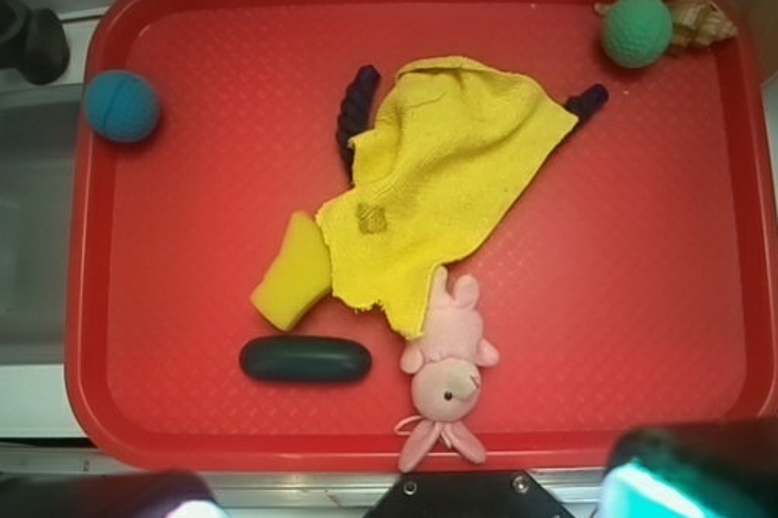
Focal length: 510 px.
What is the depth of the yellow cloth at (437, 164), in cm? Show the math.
Physical span ≈ 15.4 cm
Opposite edges: (339, 298), (506, 72)
Apparent span = √((506 − 339)² + (298 − 72)²) = 281 px
Distance from the camera = focal length × physical span / apparent span = 510 × 15.4 / 281 = 28.0 cm
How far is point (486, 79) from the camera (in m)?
0.28
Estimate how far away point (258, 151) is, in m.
0.31
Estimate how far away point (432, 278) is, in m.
0.28
